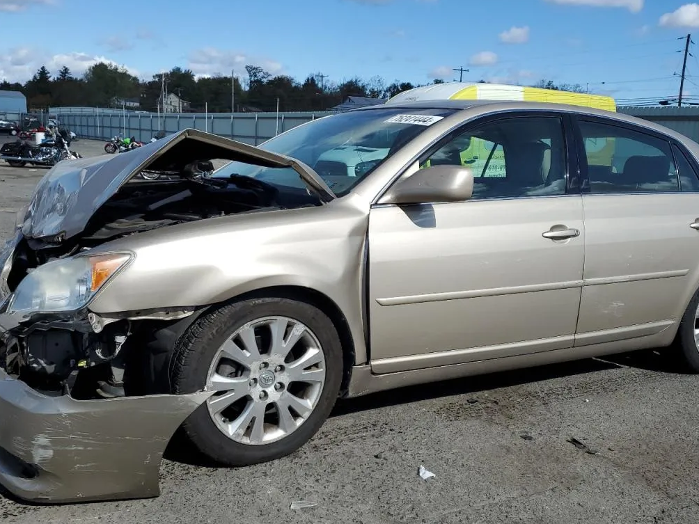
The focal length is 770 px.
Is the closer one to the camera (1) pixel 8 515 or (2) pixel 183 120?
(1) pixel 8 515

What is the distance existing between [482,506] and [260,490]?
2.95ft

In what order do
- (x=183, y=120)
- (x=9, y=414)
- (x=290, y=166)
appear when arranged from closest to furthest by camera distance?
1. (x=9, y=414)
2. (x=290, y=166)
3. (x=183, y=120)

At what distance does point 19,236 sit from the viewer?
4.05 metres

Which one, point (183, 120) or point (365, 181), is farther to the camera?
point (183, 120)

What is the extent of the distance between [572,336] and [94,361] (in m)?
2.50

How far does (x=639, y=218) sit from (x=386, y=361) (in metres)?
1.78

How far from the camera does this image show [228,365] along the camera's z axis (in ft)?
10.6

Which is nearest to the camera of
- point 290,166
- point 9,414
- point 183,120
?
point 9,414

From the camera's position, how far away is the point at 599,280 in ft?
13.6

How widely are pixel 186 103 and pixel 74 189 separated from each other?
62168mm

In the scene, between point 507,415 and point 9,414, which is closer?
point 9,414

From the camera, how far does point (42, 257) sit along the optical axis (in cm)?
379

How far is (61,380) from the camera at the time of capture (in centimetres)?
310

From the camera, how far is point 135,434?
2.92 meters

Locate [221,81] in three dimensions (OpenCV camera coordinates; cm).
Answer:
(-1306, -1844, 7910)

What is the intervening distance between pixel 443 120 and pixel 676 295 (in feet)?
6.00

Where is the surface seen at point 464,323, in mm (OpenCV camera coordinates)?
(563, 301, 3745)

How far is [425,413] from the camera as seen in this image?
13.3 feet

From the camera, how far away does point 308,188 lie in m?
3.60

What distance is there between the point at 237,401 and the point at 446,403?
1367 mm

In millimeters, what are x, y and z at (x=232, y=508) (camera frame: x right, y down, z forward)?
(-452, 951, 2964)

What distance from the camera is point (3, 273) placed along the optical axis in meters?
3.87
